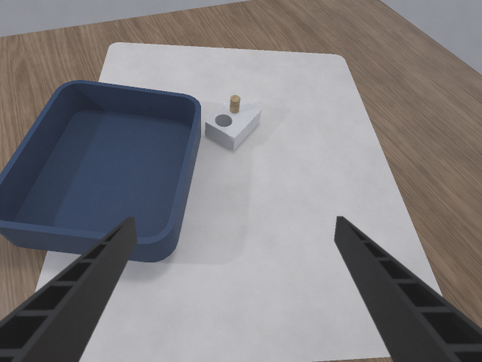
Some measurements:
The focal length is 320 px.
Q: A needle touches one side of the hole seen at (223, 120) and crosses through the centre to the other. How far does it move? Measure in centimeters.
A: 2.5
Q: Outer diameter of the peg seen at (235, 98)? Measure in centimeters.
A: 1.5
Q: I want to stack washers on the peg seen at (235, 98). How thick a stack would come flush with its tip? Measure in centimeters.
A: 2.2
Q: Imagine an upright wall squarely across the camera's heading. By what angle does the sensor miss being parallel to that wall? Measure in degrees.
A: 54
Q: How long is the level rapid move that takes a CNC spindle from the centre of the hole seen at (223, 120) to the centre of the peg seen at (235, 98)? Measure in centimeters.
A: 2.8
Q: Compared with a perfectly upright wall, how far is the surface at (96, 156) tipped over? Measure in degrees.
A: 90
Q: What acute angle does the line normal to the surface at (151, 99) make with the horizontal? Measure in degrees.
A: 0
